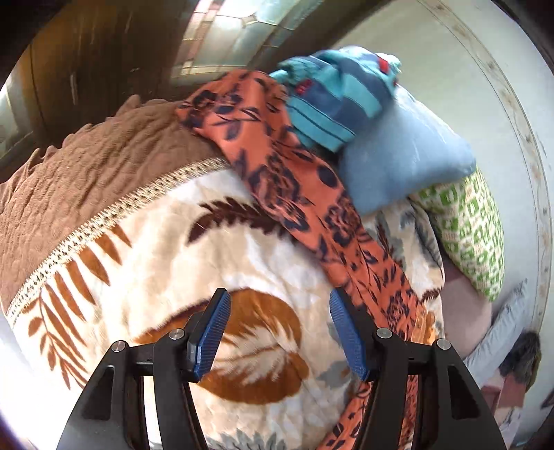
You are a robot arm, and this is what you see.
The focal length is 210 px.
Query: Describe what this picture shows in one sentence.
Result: A pair of black gripper fingers hovers over a bed with a leaf-patterned cover, a long orange-red and dark patterned cloth, and a row of cushions beside a pale wall.
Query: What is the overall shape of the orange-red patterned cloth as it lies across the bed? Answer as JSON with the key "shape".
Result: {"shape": "long strip"}
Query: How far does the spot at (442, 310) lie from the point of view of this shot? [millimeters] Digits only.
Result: 503
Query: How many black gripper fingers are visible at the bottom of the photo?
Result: There are two black gripper fingers.
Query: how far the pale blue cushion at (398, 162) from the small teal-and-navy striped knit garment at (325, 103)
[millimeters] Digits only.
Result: 121
